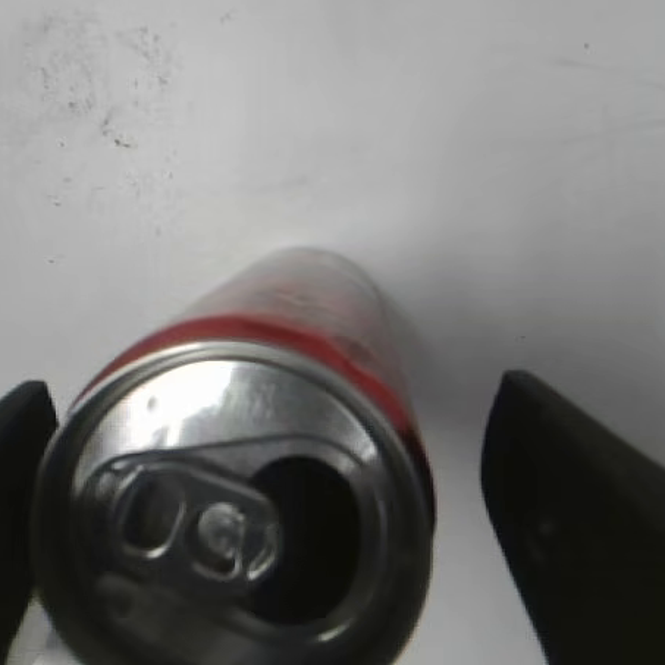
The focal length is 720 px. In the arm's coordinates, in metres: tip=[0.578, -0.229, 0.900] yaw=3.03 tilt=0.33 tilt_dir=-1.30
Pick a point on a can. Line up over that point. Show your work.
Can: at (235, 499)
Spot straight below the gripper: (275, 436)
Error right in the image ≈ -0.002 m
Error up in the image ≈ 0.001 m
Image right, in the arm's axes = (cos(yaw), sin(yaw)) = (cos(3.03), sin(3.03)) = (-0.994, 0.111)
Image up, in the arm's axes = (-sin(yaw), cos(yaw)) = (-0.111, -0.994)
Move = error right · image right + error up · image up = -0.002 · (-0.994, 0.111) + 0.001 · (-0.111, -0.994) = (0.002, -0.001) m
New position = tip + move = (0.578, -0.229) + (0.002, -0.001) = (0.580, -0.230) m
Length of the move = √(0.002² + (-0.001)²) = 0.002 m
Lined up already (within 0.02 m)? 0.002 < 0.02, so yes
